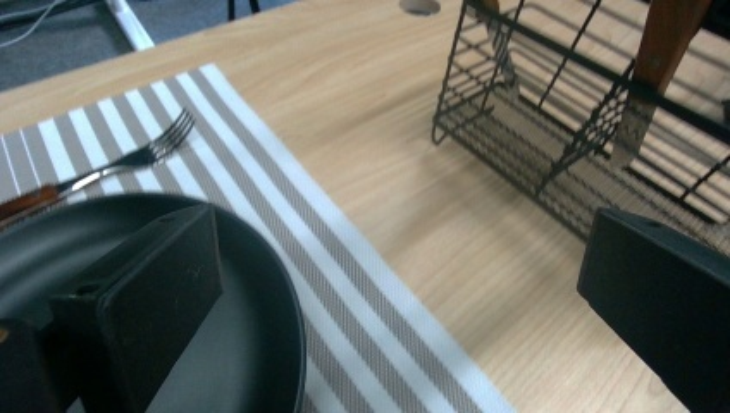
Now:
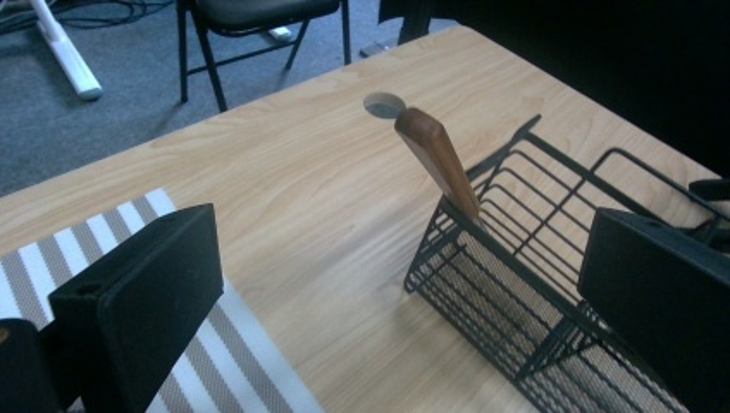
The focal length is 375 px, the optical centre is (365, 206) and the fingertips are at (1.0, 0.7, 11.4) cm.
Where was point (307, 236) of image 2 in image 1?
[342, 101]
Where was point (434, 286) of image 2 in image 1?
[468, 134]
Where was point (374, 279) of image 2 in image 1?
[404, 133]
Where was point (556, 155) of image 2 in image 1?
out of view
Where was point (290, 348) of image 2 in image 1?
[324, 179]
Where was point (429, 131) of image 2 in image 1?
out of view
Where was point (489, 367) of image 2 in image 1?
[518, 200]
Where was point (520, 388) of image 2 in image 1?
[540, 202]
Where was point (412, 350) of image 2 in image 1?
[438, 187]
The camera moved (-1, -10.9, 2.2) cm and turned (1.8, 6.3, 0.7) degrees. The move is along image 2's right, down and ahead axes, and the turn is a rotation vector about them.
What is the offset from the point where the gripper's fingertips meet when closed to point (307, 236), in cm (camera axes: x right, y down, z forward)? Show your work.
In image 1: (342, 101)
Lens distortion: small
With the camera's turn undone = (342, 101) rotated by (-1.8, -6.3, -0.7) degrees = (299, 113)
Shift in y = 113 − 236 = -123 px
Pixels from centre = 113 − 206 = -93 px
Depth = (focal length × move down − pixels from centre × move ahead) / shift = (375 × (-10.9) − (-93) × 2.2) / (-123) = (-4087.5 − (-204.6)) / (-123) = -3882.9 / (-123) = 31.6 cm
Right of the camera = (x − centre x) × depth / focal length = (307 − 365) × 31.6 / 375 = -4.9 cm
Down from the camera = (y − centre y) × depth / focal length = (236 − 206) × 31.6 / 375 = 2.5 cm
Offset = (right, down, depth) − fingertips = (-4.9, 2.5, 31.6) − (1.0, 0.7, 11.4) = (-5.9, 1.8, 20.2) cm
Is that point where the fingertips would close? no
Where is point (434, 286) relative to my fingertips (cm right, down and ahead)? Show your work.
In image 1: (468, 134)
Lens distortion: small
With the camera's turn undone = (468, 134) rotated by (-1.8, -6.3, -0.7) degrees = (424, 147)
Shift in y = 147 − 286 = -139 px
Pixels from centre = 147 − 206 = -59 px
Depth = (focal length × move down − pixels from centre × move ahead) / shift = (375 × (-10.9) − (-59) × 2.2) / (-139) = (-4087.5 − (-129.8)) / (-139) = -3957.7 / (-139) = 28.5 cm
Right of the camera = (x − centre x) × depth / focal length = (434 − 365) × 28.5 / 375 = 5.2 cm
Down from the camera = (y − centre y) × depth / focal length = (286 − 206) × 28.5 / 375 = 6.1 cm
Offset = (right, down, depth) − fingertips = (5.2, 6.1, 28.5) − (1.0, 0.7, 11.4) = (4.2, 5.4, 17.1) cm
Is that point where the fingertips would close? no
